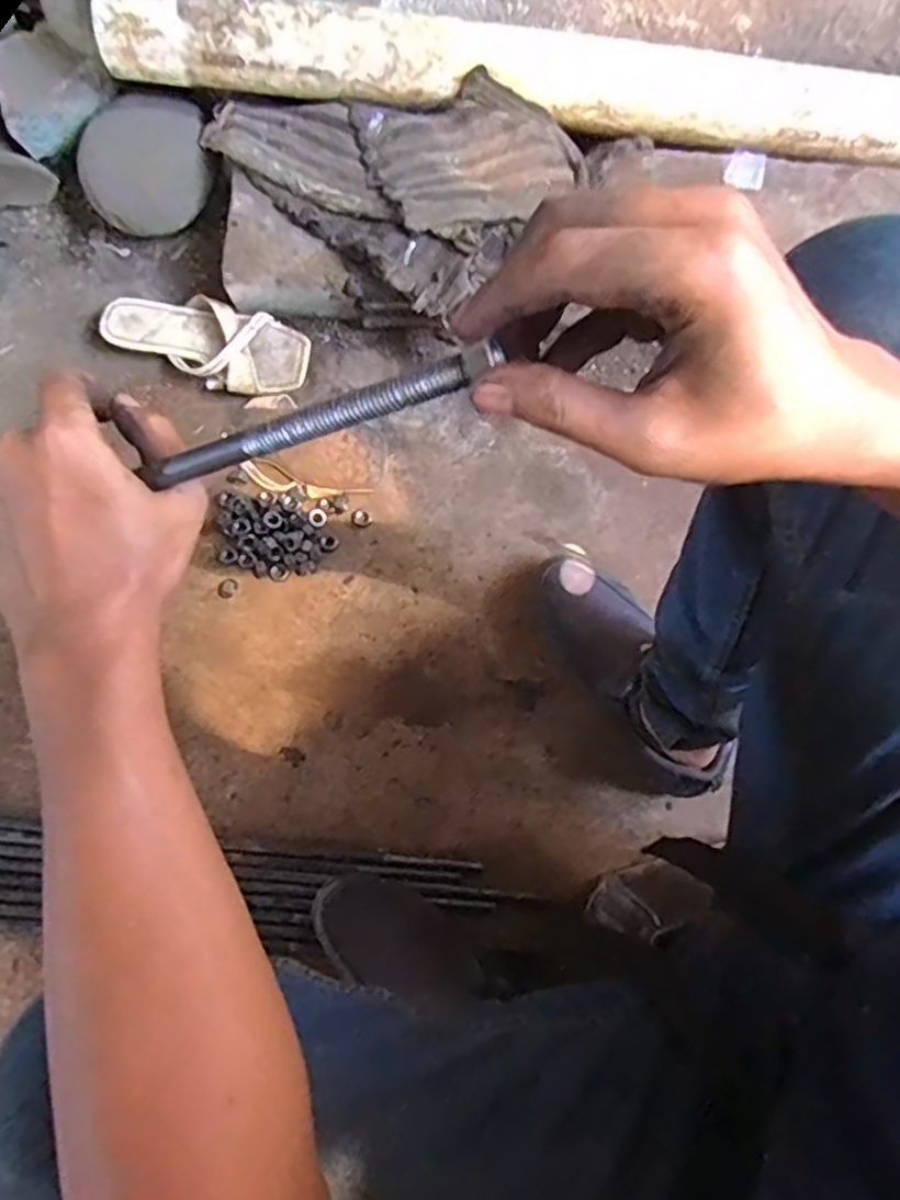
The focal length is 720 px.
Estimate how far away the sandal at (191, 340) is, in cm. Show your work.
Edges: (100, 313), (308, 370)
True span ≈ 24.7 cm
Span in pixels = √((308 − 100)² + (370 − 313)²) = 216 px
Distance = focal length × true span ÷ span in pixels = 720 × 24.7 ÷ 216 = 82.3 cm
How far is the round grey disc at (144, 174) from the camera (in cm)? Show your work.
Edges: (142, 92), (142, 238)
True span ≈ 17.1 cm
Span in pixels = 238 − 92 = 146 px
Distance = focal length × true span ÷ span in pixels = 720 × 17.1 ÷ 146 = 84.3 cm
